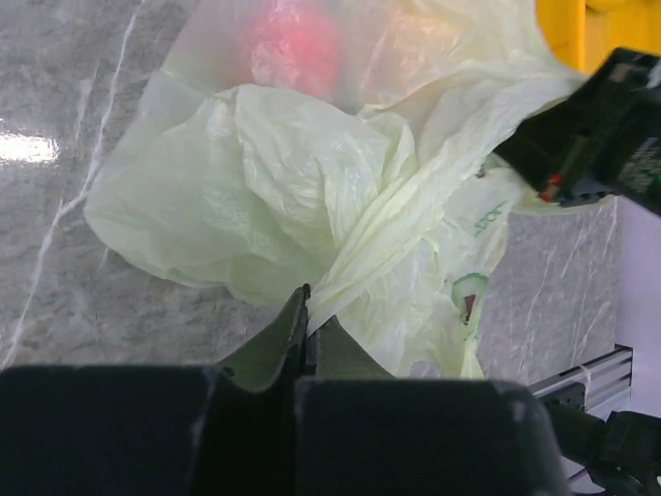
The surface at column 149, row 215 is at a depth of 8.4 in.
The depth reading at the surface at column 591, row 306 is 23.9 in.
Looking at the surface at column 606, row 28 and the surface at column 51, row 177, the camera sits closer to the surface at column 51, row 177.
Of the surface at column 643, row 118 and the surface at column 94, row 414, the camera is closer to the surface at column 94, row 414.
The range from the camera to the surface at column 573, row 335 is 22.9 in.
